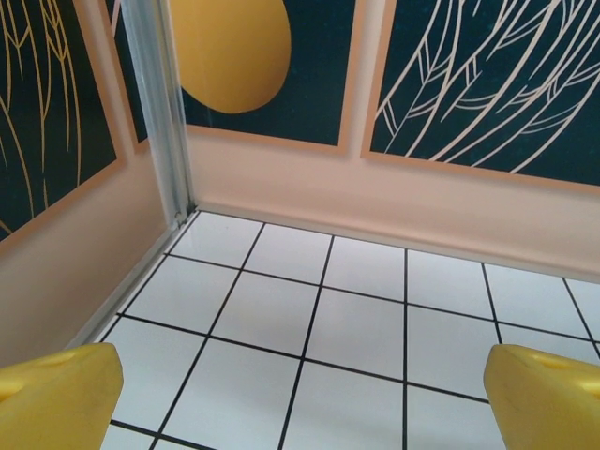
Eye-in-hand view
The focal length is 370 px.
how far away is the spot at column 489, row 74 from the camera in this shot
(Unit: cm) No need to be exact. About 40 centimeters.
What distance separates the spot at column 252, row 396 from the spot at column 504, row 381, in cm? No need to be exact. About 29 centimeters.
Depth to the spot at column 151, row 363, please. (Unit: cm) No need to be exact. About 35 centimeters.
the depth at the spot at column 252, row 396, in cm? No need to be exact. About 33 centimeters.
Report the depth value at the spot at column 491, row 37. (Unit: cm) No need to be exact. About 38 centimeters.
